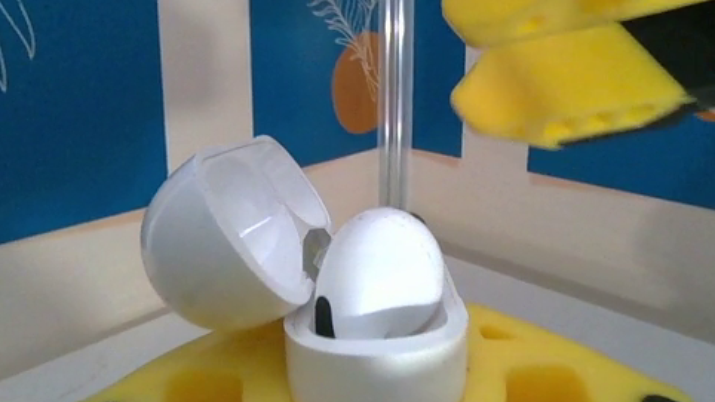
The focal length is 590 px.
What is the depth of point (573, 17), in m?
0.116
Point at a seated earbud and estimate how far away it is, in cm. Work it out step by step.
Pixel: (379, 285)
Edge pixels: (318, 273), (444, 273)
Apparent span = 444 - 318 = 126 px
True span ≈ 1.5 cm
Depth = focal length × true span / apparent span = 590 × 1.5 / 126 = 7.0 cm
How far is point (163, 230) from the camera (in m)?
0.062
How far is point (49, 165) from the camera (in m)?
0.583
